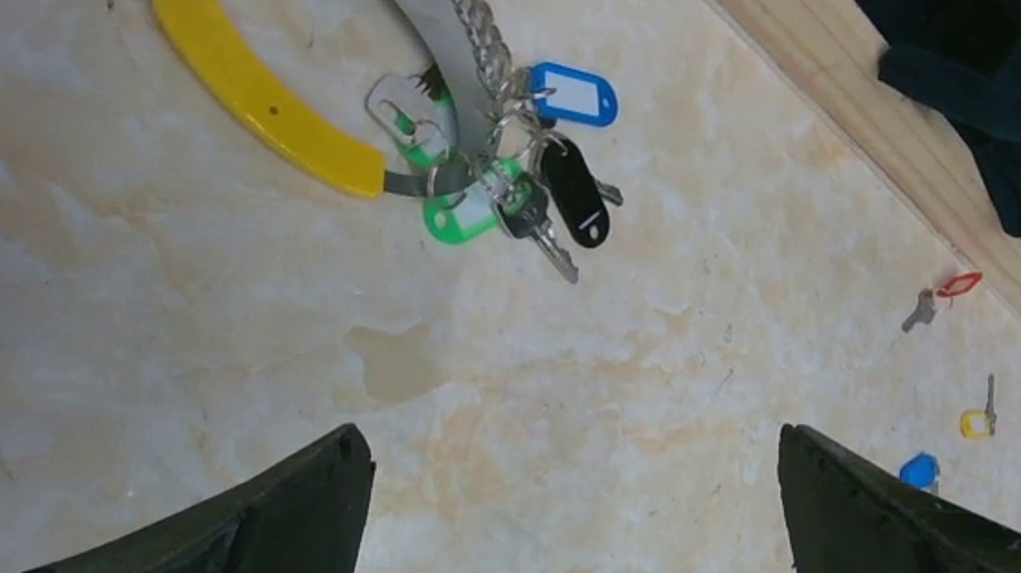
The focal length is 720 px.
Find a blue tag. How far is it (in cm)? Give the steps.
Pixel: (581, 94)
Endpoints: (569, 119), (578, 70)
Apparent size = √((578 - 569)² + (119 - 70)²) = 50 px
Real size ≈ 2.2 cm
Distance from the camera = focal length × real size / apparent size = 720 × 2.2 / 50 = 31.7 cm
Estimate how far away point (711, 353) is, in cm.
36.5
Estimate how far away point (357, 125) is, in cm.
24.2
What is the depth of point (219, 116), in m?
0.21
